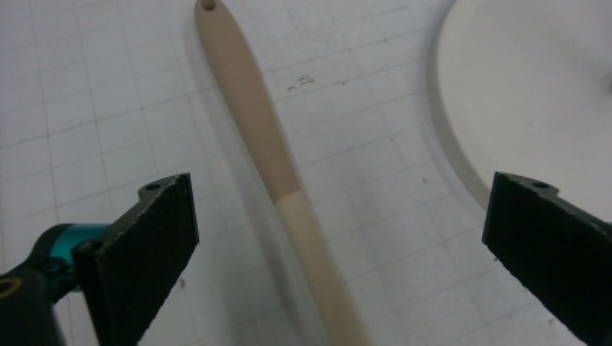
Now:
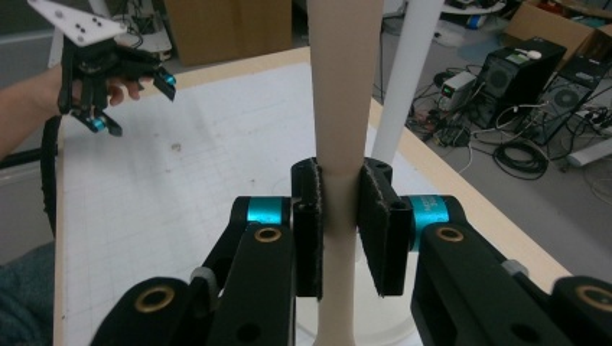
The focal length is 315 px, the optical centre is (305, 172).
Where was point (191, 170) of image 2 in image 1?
out of view
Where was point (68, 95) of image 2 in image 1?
moved
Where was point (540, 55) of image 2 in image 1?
out of view
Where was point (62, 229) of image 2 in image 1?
out of view
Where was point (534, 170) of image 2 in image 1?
out of view
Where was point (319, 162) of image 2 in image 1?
moved
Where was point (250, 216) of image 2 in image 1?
moved
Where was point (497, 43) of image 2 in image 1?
out of view
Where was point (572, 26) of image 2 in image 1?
out of view
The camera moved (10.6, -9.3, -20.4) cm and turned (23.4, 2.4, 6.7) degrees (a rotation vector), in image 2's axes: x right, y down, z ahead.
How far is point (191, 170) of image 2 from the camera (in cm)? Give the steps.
In image 1: out of view, so can't triangulate
Depth by eye ≈ 49.3 cm
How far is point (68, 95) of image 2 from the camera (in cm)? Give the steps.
In image 1: it moved, so can't triangulate
Depth by eye ≈ 37.3 cm
